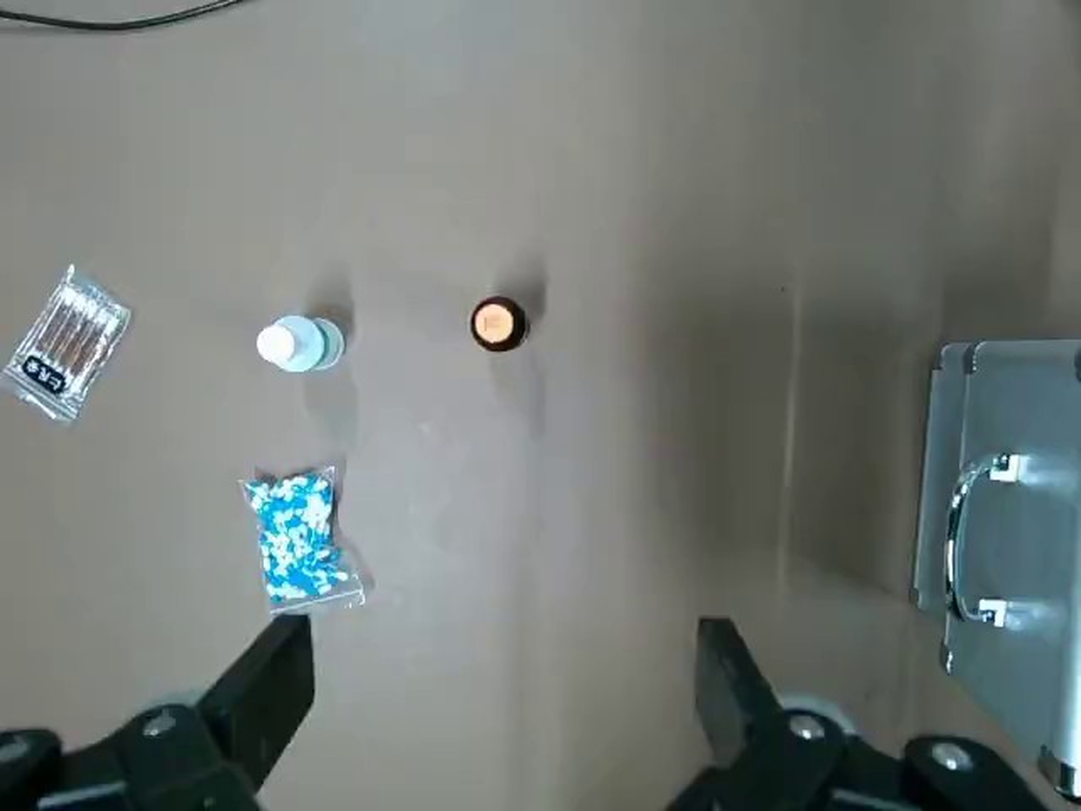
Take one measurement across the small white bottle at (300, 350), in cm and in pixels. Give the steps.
Actual size: about 4.4 cm
Opposite edges: (300, 316), (300, 370)
Apparent size = 370 - 316 = 54 px
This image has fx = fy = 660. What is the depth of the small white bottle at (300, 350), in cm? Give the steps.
Distance from the camera = focal length * actual size / apparent size = 660 * 4.4 / 54 = 53.8 cm
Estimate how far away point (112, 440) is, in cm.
61.2
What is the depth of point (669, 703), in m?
0.628
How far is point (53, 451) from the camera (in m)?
0.614
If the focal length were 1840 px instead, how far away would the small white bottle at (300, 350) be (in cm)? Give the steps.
Distance from the camera = focal length * actual size / apparent size = 1840 * 4.4 / 54 = 149.9 cm
